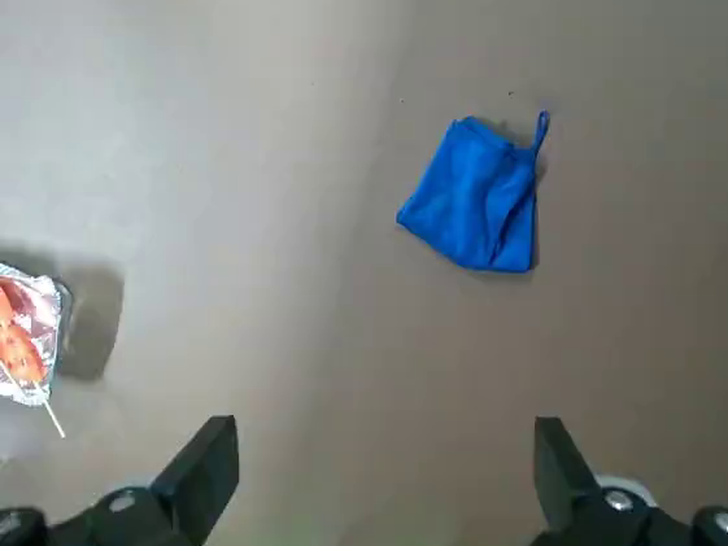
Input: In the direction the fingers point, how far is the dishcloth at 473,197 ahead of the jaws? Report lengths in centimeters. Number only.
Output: 42
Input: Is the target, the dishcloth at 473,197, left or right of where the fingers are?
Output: right
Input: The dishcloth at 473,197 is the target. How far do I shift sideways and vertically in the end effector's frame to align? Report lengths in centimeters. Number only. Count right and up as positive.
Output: (7, 6)
